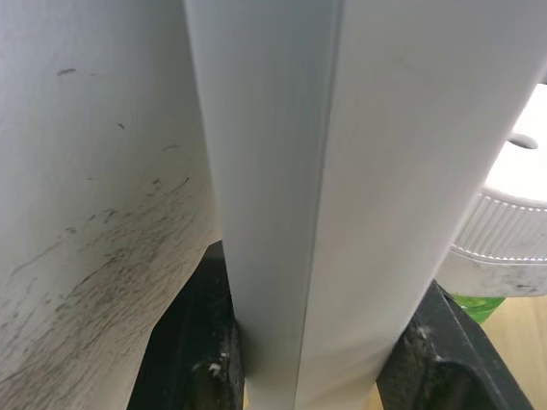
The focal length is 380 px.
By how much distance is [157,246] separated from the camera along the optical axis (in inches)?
3.53

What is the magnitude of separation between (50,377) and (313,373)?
5.5 centimetres

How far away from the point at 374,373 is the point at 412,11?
0.060 metres

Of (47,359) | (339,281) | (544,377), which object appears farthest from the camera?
(544,377)

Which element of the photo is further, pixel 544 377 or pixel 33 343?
pixel 544 377

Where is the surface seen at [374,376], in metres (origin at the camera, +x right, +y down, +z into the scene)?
(0.019, 0.032, 0.071)

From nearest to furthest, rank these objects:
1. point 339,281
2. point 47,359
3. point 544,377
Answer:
point 339,281 → point 47,359 → point 544,377

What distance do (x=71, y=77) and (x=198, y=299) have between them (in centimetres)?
4.1

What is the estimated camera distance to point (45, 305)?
0.070m

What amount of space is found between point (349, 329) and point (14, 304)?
0.186 ft

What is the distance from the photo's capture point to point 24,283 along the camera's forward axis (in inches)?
2.53

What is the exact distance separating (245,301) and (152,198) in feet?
0.110

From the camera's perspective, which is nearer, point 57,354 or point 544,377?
point 57,354

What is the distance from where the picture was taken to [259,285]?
6.0 cm

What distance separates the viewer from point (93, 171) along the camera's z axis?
0.067m

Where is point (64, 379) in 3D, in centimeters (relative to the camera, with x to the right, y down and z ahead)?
(-4.6, 3.8, 8.1)

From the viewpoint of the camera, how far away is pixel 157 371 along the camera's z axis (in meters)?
0.056

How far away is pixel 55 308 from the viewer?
2.82 inches

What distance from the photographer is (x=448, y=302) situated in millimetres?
64

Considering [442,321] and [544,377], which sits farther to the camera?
[544,377]

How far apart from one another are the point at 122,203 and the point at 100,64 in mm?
26

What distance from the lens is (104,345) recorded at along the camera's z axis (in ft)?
0.292

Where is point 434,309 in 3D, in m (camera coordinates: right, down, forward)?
(0.027, 0.017, 0.063)
